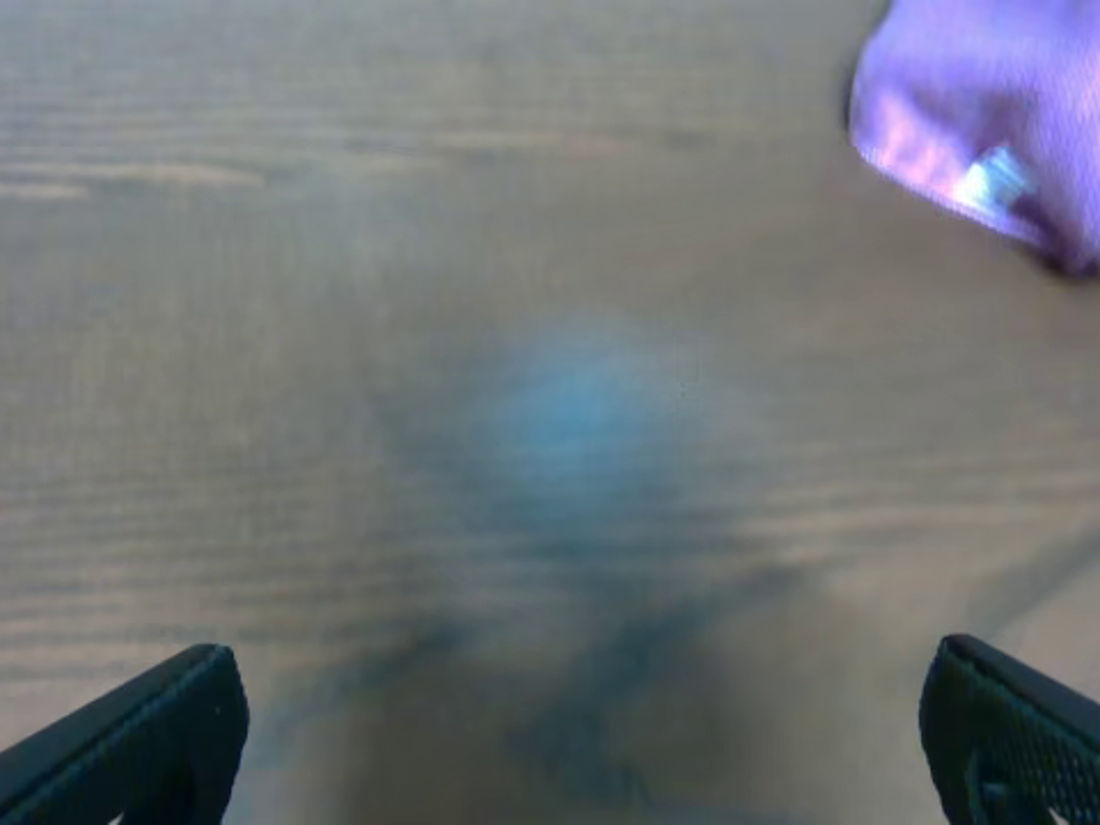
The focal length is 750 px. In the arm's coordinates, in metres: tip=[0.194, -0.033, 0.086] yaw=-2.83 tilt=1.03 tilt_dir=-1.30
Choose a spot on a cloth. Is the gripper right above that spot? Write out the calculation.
Cloth: pixel (1059, 113)
Going straight down, the gripper lands at: (534, 778)
Error right in the picture ≈ 0.167 m
Error up in the picture ≈ 0.197 m
Picture right, in the arm's axes = (cos(yaw), sin(yaw)) = (cos(-2.83), sin(-2.83)) = (-0.952, -0.307)
Picture up, in the arm's axes = (-sin(yaw), cos(yaw)) = (0.307, -0.952)
Move = error right × picture right + error up × picture up = 0.167 × (-0.952, -0.307) + 0.197 × (0.307, -0.952) = (-0.099, -0.239) m
New position = tip + move = (0.194, -0.033) + (-0.099, -0.239) = (0.095, -0.272) m
Length of the move = √((-0.099)² + (-0.239)²) = 0.259 m
Lined up (within 0.02 m)? 0.259 ≥ 0.02, so no
